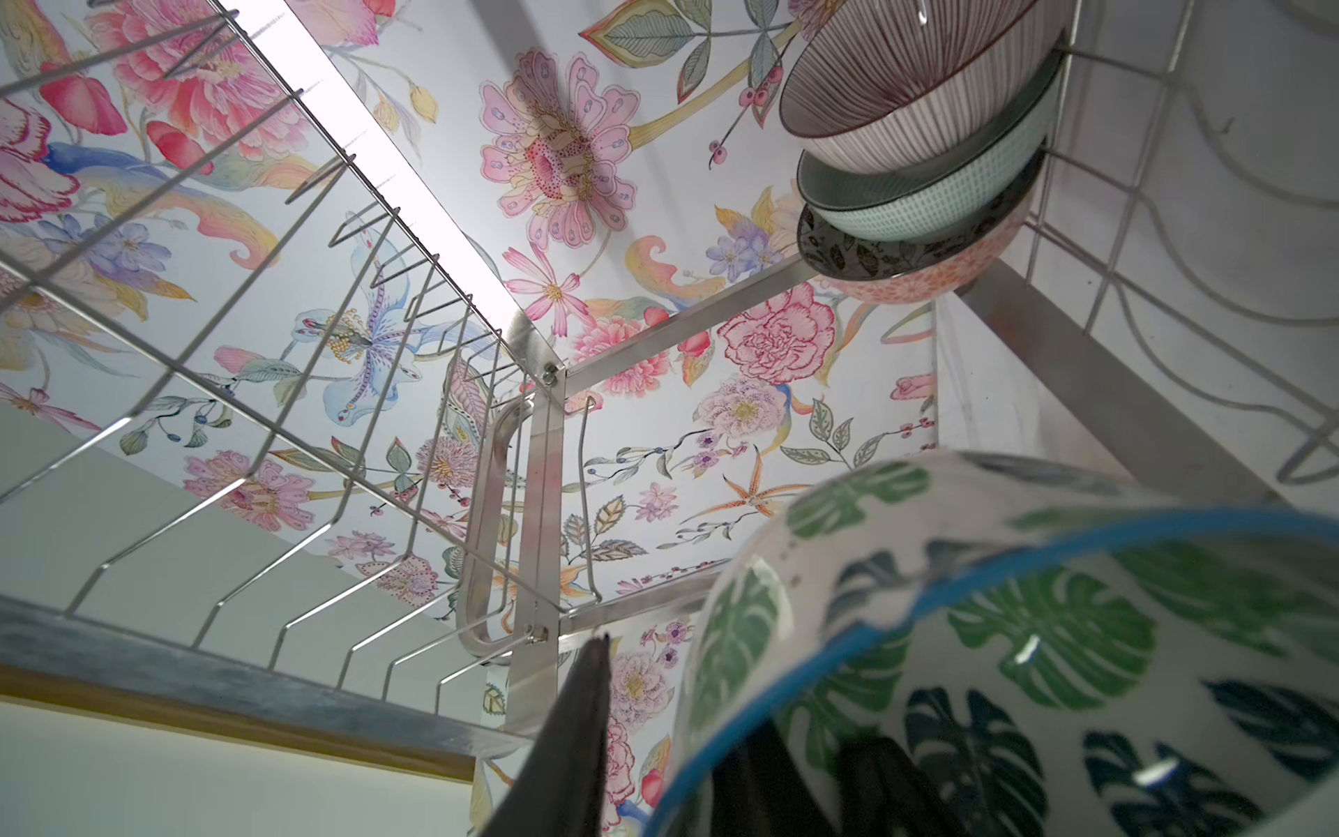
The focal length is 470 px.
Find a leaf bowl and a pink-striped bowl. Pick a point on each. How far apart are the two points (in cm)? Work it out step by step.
Leaf bowl: pixel (1081, 637), depth ≈ 10.7 cm
Pink-striped bowl: pixel (895, 85), depth ≈ 24.0 cm
Gap across the image ≈ 20.3 cm
Depth gap = 24.0 - 10.7 = 13.3 cm
Total distance = sqrt(gap across the image^2 + depth gap^2) = sqrt(20.3^2 + 13.3^2) = 24.3 cm
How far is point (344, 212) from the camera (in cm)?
42.1
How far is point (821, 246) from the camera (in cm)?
26.7
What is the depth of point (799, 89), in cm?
23.8
